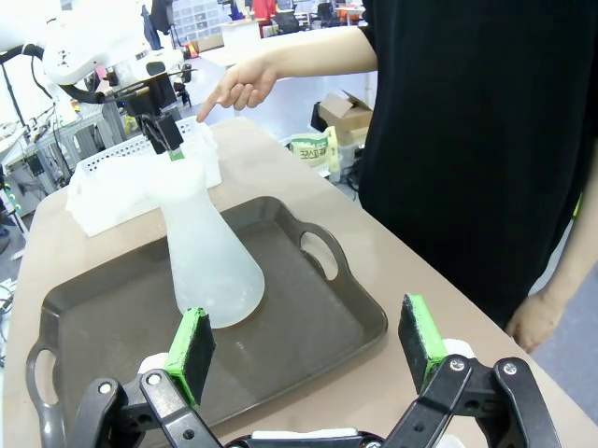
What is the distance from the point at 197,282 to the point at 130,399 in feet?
0.78

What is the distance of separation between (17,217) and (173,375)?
266.0cm

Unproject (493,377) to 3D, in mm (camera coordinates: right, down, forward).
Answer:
(55, 42, 80)

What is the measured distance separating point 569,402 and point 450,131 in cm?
32.5

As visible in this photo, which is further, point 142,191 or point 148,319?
point 142,191

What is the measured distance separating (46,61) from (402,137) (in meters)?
0.55

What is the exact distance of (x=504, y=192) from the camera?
13.48 inches

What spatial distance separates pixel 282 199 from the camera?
0.53 m

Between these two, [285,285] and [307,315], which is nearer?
[307,315]

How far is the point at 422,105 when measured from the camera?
369 mm

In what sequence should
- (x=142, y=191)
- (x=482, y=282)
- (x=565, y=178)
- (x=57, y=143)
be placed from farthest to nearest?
(x=57, y=143) → (x=142, y=191) → (x=482, y=282) → (x=565, y=178)

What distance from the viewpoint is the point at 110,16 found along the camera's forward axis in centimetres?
37.7

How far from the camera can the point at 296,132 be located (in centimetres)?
275.1

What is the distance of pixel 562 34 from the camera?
0.21m

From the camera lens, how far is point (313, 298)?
373 mm

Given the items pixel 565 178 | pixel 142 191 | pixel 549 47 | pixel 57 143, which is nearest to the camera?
pixel 549 47

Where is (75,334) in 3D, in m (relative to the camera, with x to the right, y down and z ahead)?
(-0.298, 0.135, 0.366)

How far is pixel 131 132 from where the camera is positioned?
3.18m

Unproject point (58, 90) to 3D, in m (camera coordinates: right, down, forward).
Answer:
(-1.523, -0.896, 1.616)

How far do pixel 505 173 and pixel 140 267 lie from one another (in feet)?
1.57

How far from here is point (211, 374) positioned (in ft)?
1.03

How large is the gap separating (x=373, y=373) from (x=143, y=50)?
546 millimetres

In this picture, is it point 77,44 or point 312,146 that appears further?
point 312,146
